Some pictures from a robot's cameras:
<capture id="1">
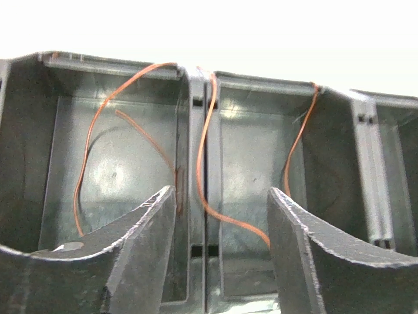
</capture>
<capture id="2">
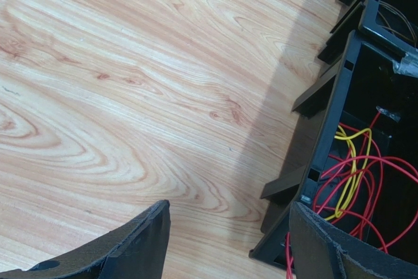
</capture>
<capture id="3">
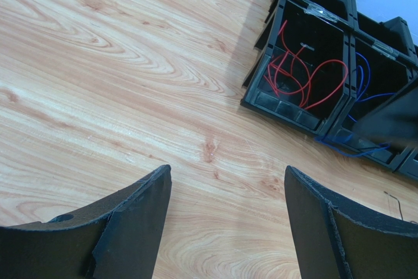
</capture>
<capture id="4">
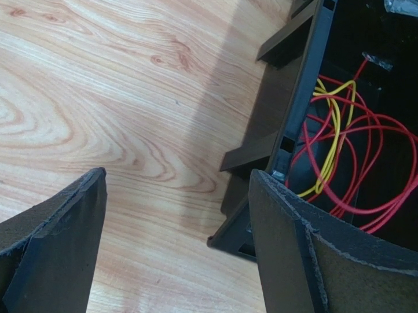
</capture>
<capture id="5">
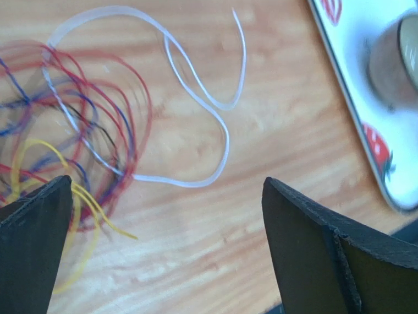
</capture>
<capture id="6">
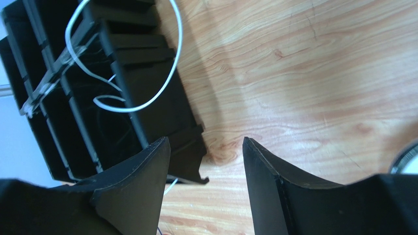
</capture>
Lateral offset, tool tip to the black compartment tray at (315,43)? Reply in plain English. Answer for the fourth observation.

Maybe 7 cm to the right.

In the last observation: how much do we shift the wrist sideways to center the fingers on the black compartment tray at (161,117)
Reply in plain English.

Roughly 4 cm to the left for the black compartment tray at (161,117).

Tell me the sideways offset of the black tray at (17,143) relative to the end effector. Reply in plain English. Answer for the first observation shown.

My estimate is 12 cm to the left.

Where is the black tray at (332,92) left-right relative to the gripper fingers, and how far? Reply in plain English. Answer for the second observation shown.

Just about 7 cm to the right.

